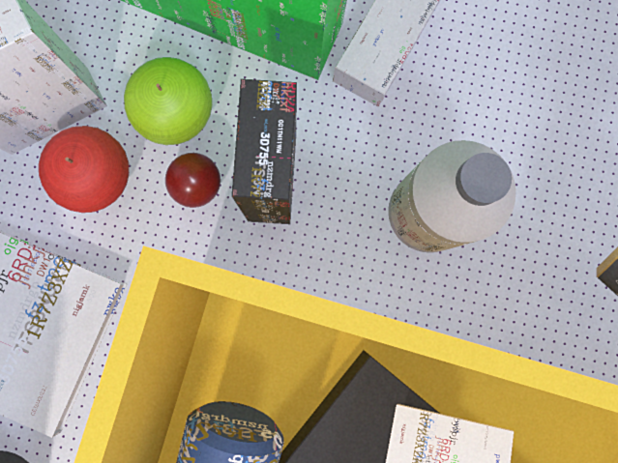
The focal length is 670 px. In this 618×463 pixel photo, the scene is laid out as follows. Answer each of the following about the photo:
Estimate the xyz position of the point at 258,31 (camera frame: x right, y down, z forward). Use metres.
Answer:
(-0.039, -0.154, 0.508)

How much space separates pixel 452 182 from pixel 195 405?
0.906 ft

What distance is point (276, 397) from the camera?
0.538m

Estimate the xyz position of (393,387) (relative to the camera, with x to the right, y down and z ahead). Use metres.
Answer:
(0.061, 0.113, 0.489)

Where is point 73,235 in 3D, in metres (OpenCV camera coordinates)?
(-0.195, 0.003, 0.549)

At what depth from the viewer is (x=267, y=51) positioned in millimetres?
545

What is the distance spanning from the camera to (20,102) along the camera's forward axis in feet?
1.557

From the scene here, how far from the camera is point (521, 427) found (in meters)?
0.540

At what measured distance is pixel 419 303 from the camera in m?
0.551

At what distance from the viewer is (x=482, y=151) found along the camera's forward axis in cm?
43.1

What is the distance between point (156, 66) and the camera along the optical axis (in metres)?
0.503

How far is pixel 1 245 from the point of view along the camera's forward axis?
0.526 metres

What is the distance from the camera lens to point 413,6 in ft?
1.754

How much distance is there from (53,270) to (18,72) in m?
0.165

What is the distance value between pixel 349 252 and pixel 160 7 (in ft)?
0.843

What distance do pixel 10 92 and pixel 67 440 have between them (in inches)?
10.88
